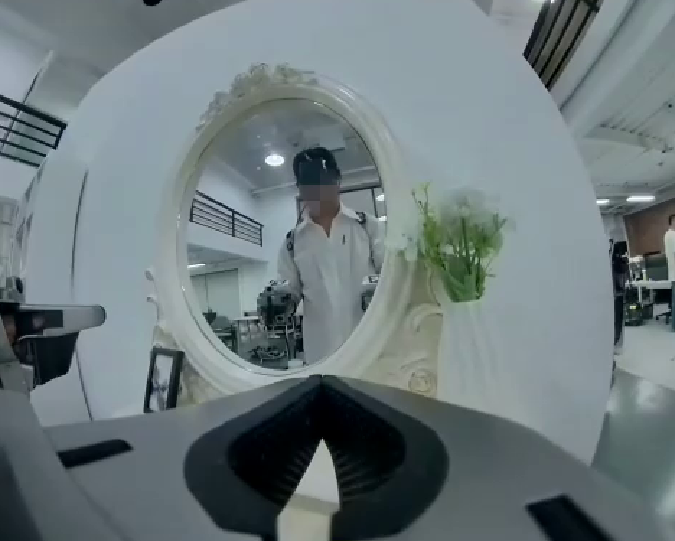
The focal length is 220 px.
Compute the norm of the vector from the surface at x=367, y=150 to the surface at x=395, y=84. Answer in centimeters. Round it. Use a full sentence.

distance from the surface at x=367, y=150 to the surface at x=395, y=84 is roughly 18 cm

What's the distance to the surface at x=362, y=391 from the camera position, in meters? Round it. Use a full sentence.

The surface at x=362, y=391 sits 0.09 m from the camera.

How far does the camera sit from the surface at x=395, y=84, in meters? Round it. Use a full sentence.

The surface at x=395, y=84 appears at a camera distance of 0.37 m.

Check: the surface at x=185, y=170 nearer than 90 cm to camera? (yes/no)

Yes.

